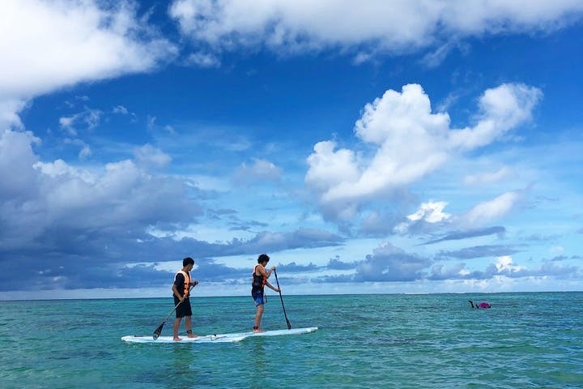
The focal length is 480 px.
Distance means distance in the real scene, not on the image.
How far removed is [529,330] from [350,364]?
16680 mm

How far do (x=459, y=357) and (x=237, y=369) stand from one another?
7371 millimetres

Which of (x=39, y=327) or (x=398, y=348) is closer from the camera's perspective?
(x=398, y=348)

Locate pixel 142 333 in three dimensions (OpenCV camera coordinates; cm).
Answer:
(-864, 807, 2792)

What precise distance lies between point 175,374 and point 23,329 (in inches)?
976

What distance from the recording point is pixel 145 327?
32844 millimetres

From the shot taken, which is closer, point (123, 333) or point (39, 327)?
point (123, 333)

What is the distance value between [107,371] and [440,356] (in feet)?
35.1

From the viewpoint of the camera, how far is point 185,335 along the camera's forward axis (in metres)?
24.2

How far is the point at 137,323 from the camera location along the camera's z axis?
37.5 meters

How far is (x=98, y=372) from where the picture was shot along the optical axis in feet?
46.9

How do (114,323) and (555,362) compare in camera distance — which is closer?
(555,362)

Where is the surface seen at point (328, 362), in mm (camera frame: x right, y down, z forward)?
(1152, 5254, 15023)

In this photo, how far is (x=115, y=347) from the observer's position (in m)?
20.0

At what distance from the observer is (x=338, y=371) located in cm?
1361

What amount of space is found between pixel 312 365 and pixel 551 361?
783cm

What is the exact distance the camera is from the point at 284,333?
71.5ft

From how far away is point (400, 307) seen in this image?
215 feet

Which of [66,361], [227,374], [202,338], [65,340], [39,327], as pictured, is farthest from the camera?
[39,327]

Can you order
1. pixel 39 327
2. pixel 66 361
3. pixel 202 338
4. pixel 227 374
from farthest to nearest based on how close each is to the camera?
pixel 39 327, pixel 202 338, pixel 66 361, pixel 227 374

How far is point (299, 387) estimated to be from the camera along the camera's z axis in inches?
459

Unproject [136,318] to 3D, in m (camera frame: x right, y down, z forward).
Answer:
(-15.21, 12.11, 47.12)

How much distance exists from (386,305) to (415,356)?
213 feet
